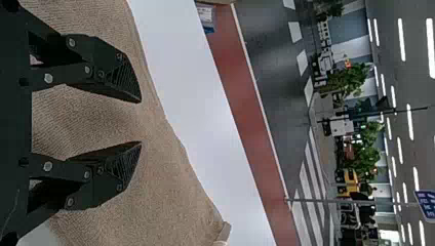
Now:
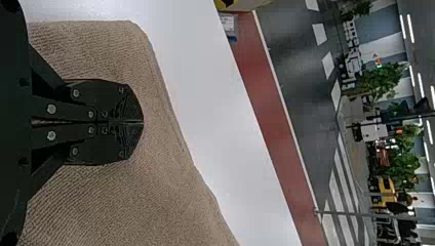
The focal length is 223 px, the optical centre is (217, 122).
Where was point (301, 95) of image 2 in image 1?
[275, 90]
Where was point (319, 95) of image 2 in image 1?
[293, 91]
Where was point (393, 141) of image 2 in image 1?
[358, 137]
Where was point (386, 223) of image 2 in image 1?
[349, 211]
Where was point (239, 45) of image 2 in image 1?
[216, 37]
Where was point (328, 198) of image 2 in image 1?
[298, 187]
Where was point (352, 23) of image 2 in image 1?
[325, 23]
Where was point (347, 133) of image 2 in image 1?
[317, 128]
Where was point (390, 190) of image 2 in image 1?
[353, 180]
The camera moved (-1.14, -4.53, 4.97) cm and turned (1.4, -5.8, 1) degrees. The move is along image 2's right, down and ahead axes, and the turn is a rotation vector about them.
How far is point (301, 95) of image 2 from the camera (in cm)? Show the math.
Same point in image 1: (275, 90)
Lens distortion: small
Corrected for the turn = (275, 90) rotated by (-1.4, 5.8, -1) degrees = (299, 93)
Shift in x = 299 - 301 = -2 px, too small to triangulate
Estimated depth ≈ 362.4 cm
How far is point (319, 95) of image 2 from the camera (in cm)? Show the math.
Same point in image 1: (293, 91)
Lens distortion: small
Corrected for the turn = (293, 91) rotated by (-1.4, 5.8, -1) degrees = (318, 94)
Shift in x = 318 - 319 = -1 px, too small to triangulate
Estimated depth ≈ 472.7 cm
